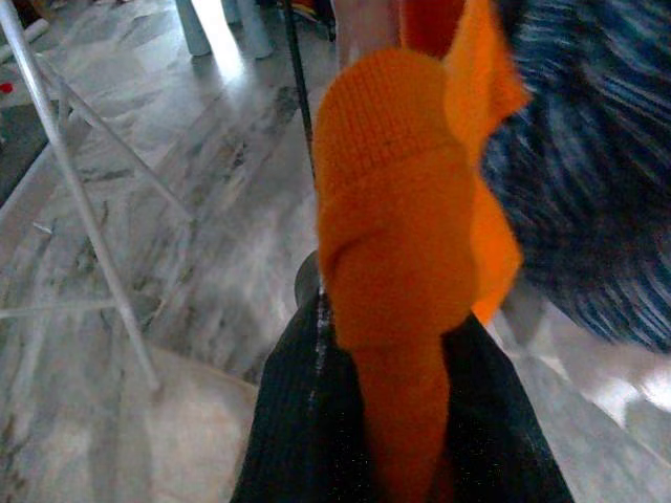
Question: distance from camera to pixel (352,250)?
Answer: Approx. 5.8 centimeters

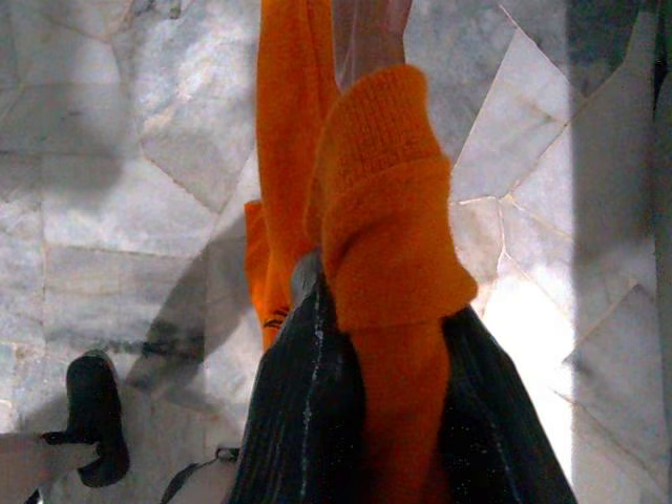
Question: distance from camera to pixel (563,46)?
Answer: Approx. 69.2 centimeters

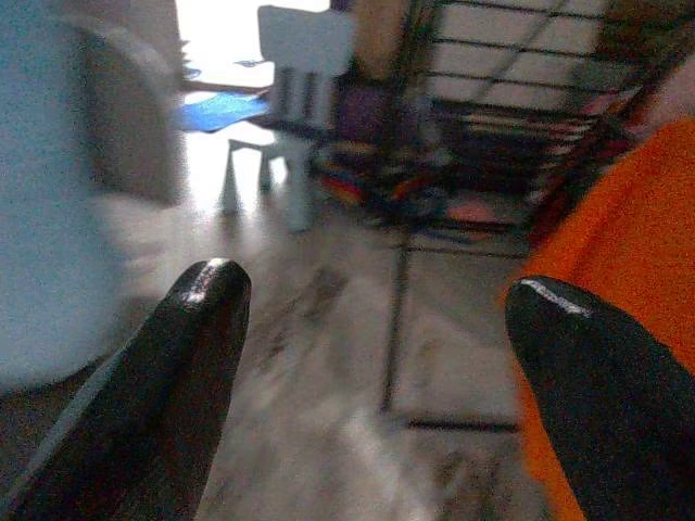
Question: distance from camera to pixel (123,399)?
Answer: Approx. 5.8 centimeters

